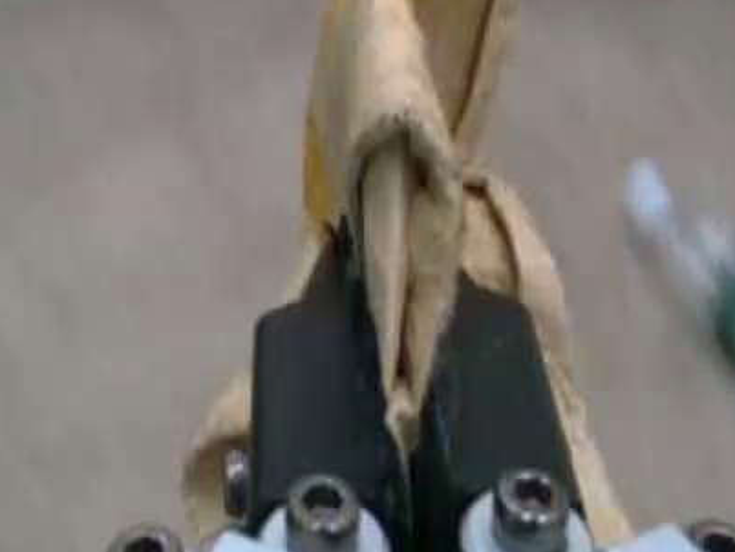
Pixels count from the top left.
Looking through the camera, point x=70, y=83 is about 66 centimetres away.
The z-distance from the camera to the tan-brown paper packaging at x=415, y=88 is 12 centimetres.
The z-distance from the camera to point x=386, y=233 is 12 centimetres.
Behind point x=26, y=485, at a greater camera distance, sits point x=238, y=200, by 18 centimetres.
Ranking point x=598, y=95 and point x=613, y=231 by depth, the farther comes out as point x=598, y=95.
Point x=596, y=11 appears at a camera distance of 90 centimetres.
